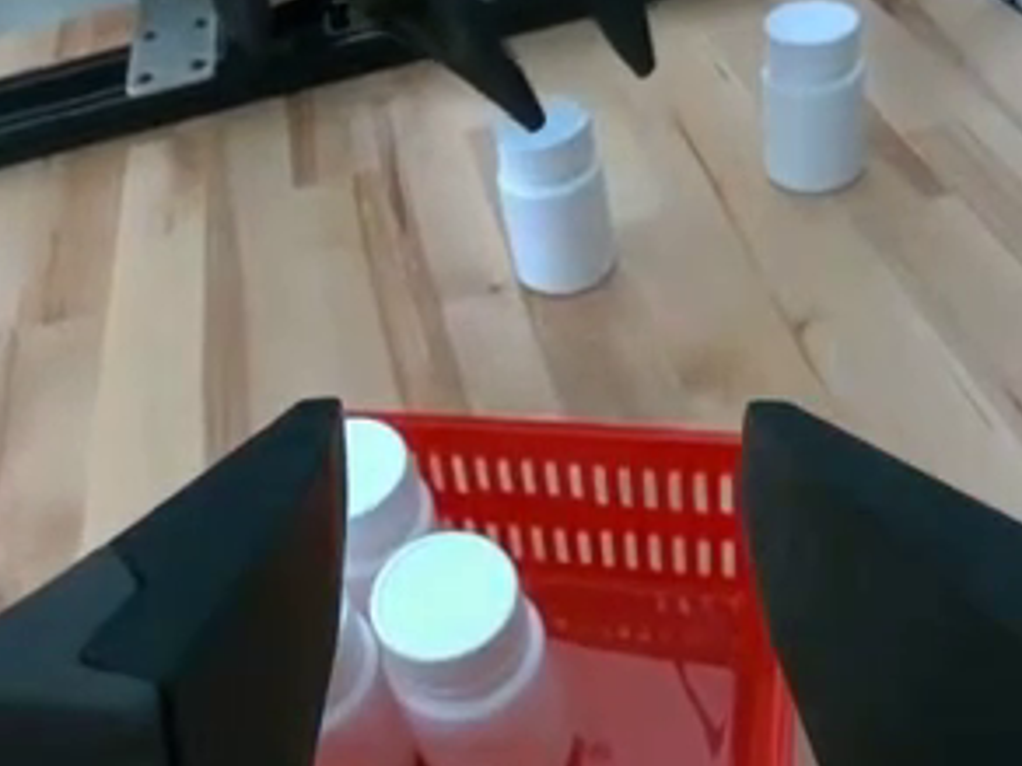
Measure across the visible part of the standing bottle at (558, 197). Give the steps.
Actual size ≈ 4.7 cm
Edges: (498, 207), (605, 190)
Size in the image = √((605 - 498)² + (207 - 190)²) = 108 px
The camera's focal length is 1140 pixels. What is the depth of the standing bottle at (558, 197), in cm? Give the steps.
Depth = focal length · actual size / size in the image = 1140 · 4.7 / 108 = 49.6 cm
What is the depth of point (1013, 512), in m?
0.382
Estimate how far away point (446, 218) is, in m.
0.576
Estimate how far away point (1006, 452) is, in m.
0.409
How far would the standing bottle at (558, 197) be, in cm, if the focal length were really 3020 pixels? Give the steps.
Depth = focal length · actual size / size in the image = 3020 · 4.7 / 108 = 131.4 cm
